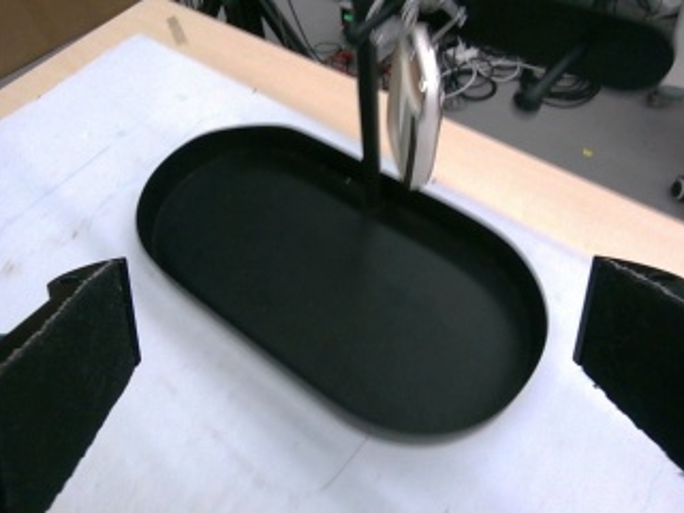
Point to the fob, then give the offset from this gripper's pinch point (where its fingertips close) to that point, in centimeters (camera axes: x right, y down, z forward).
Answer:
(415, 103), offset (2.8, -6.6, 7.0)

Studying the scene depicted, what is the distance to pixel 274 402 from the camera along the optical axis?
0.921ft

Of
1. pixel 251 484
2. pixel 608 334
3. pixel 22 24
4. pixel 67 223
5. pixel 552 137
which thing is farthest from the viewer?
pixel 22 24

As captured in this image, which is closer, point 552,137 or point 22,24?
point 552,137

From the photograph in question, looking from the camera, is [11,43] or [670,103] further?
[11,43]

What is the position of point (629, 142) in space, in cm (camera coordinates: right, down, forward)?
(73.7, -29.5, 125.1)

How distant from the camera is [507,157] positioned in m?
0.41

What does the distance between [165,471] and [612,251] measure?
1.108ft

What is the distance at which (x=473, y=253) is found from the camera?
0.33m

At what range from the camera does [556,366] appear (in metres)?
0.29

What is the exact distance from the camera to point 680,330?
7.3 cm

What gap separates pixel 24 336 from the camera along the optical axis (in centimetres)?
6.1

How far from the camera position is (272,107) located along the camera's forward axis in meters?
0.42

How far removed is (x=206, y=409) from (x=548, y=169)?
32.5 cm

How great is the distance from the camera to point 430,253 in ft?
1.08

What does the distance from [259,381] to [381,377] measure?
0.247ft

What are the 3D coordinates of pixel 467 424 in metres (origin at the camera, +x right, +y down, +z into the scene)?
(0.070, 0.095, 0.269)

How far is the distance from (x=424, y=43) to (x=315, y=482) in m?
0.23
